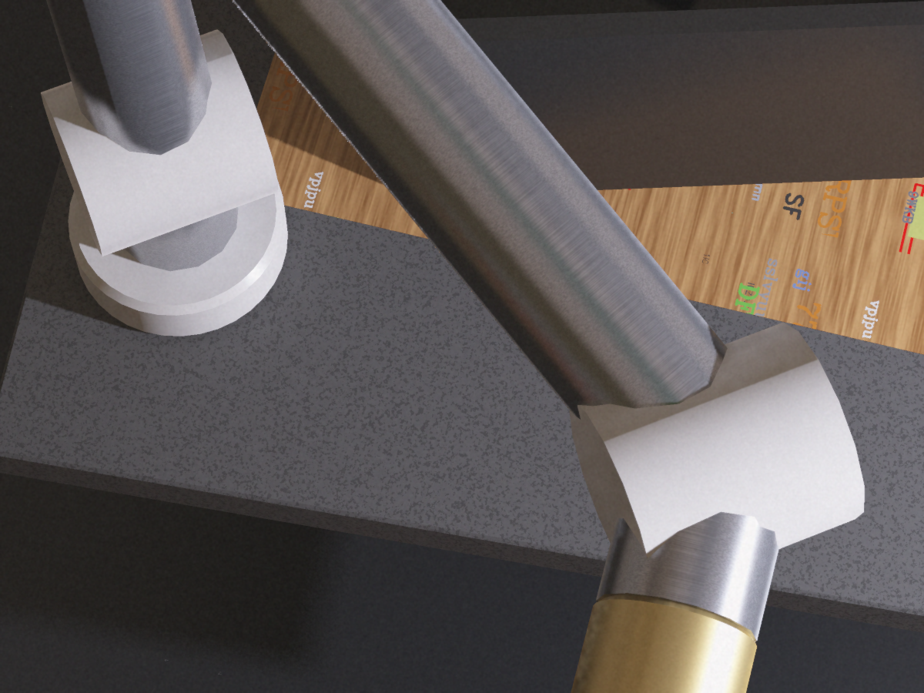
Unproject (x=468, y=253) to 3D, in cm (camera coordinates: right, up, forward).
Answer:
(0.3, 3.8, 126.7)

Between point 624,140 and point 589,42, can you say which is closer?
point 589,42

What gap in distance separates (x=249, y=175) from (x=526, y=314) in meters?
0.319

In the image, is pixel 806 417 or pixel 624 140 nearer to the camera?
pixel 806 417

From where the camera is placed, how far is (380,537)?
1.633 metres

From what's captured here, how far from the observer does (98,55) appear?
1.468 m

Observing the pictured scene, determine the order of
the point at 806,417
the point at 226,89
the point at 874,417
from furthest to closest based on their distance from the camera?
the point at 874,417 > the point at 226,89 > the point at 806,417

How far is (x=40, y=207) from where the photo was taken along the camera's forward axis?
7.740 feet

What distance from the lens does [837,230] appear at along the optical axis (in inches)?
65.86

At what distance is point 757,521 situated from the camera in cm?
125.4

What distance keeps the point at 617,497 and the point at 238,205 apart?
380 millimetres

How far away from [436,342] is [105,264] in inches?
7.07

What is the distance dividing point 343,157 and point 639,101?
7.39 inches

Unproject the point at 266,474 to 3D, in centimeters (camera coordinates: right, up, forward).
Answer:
(-10.2, -6.7, 162.1)

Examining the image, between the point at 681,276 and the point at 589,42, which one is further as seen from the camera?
the point at 681,276

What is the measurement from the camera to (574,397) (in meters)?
1.272

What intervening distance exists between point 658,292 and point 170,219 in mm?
363

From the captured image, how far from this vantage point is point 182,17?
1476 mm

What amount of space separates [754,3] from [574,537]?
0.331 metres

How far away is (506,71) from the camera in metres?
1.557

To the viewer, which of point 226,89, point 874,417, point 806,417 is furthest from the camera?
point 874,417

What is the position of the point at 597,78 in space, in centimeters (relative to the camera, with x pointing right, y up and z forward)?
(6.9, 13.6, 156.7)

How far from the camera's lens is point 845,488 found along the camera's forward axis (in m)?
1.260
